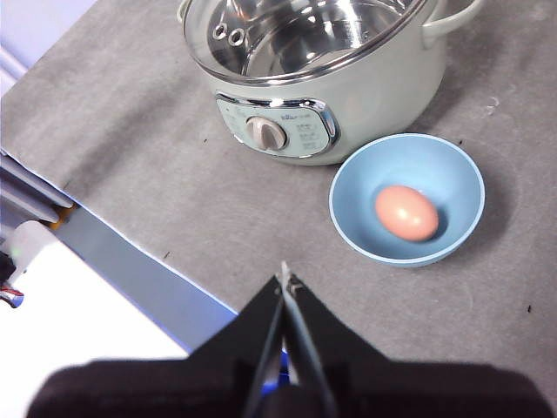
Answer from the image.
Would you say the plate is wider than 3 inches? (yes/no)
Yes
Tell me how far it is between the brown egg seen at (406, 212) and the plate seen at (357, 188). [inches] Leave out the unit.
2.1
Find the distance between the brown egg and the camera. [inches] Leave out the unit.
13.0
what is distance of the plate to the camera
[inches] Leave out the unit.
14.3
